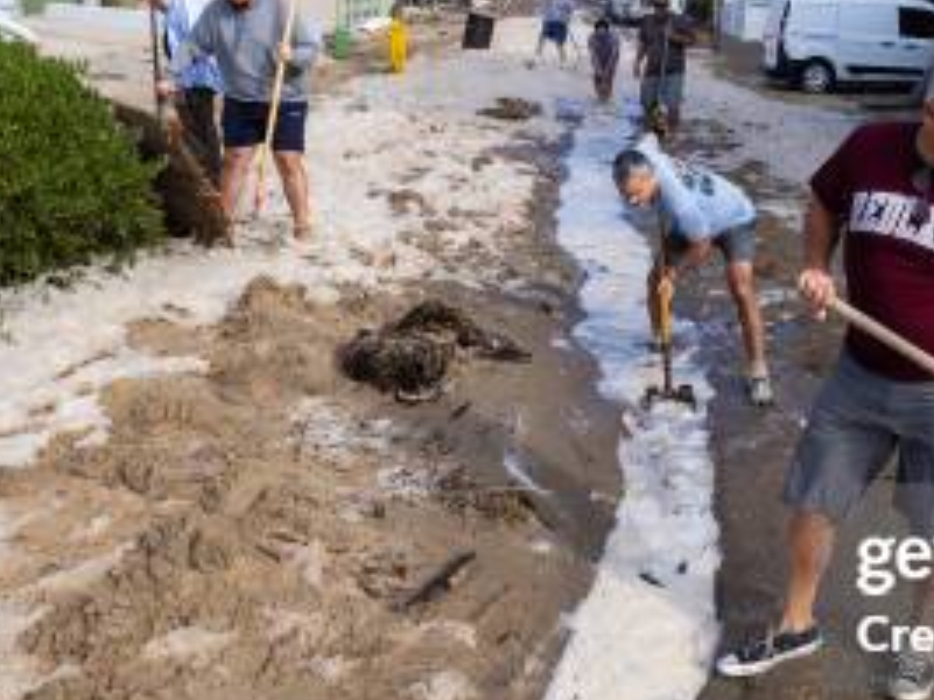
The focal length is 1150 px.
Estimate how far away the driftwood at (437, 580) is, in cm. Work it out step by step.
Endpoints: (407, 610), (474, 551)
Real size ≈ 30.6 cm
Size in pixels = √((474 - 407)² + (610 - 551)²) = 89 px
Depth = focal length × real size / size in pixels = 1150 × 30.6 / 89 = 395.4 cm
